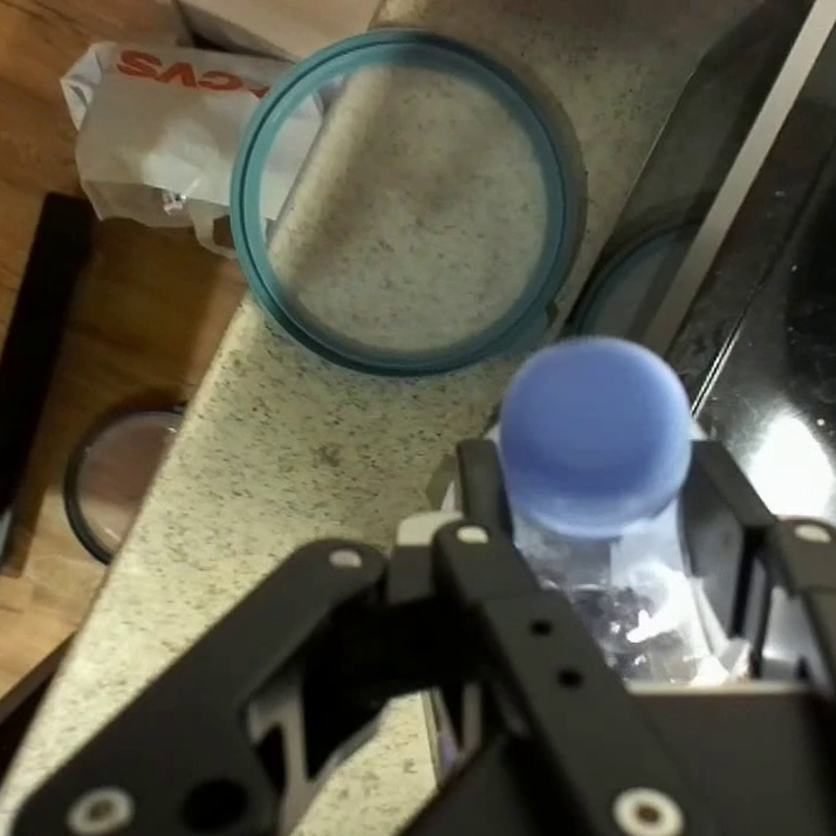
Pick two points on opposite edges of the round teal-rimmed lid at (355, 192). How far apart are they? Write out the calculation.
Actual size ≈ 26.6 cm
Edge pixels: (235, 162), (575, 247)
Size in the image = √((575 - 235)² + (247 - 162)²) = 350 px
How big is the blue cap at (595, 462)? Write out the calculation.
Actual size ≈ 3.7 cm
Edge pixels: (595, 337), (595, 538)
Size in the image = 538 - 337 = 201 px
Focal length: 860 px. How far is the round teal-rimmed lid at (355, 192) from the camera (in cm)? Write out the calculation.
Depth = focal length · actual size / size in the image = 860 · 26.6 / 350 = 65.4 cm
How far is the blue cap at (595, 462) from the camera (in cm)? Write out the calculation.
Depth = focal length · actual size / size in the image = 860 · 3.7 / 201 = 15.8 cm
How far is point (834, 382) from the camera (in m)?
0.408
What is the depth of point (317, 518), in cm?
67.1
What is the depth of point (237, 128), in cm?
121.6
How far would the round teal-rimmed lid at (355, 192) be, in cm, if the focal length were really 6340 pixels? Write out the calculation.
Depth = focal length · actual size / size in the image = 6340 · 26.6 / 350 = 481.8 cm
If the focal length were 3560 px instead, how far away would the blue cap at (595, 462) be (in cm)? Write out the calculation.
Depth = focal length · actual size / size in the image = 3560 · 3.7 / 201 = 65.5 cm
